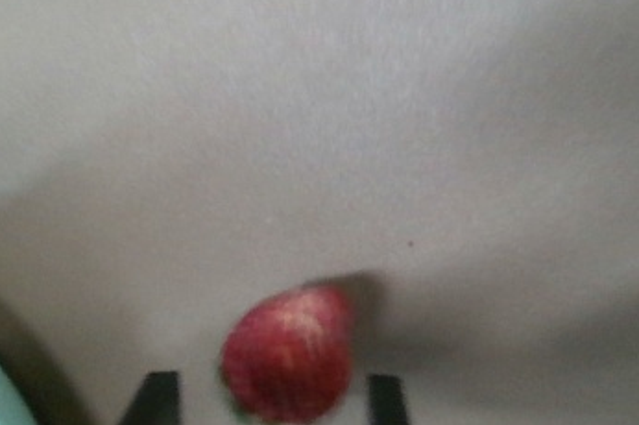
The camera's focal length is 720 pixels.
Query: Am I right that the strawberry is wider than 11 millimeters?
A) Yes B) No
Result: A) Yes
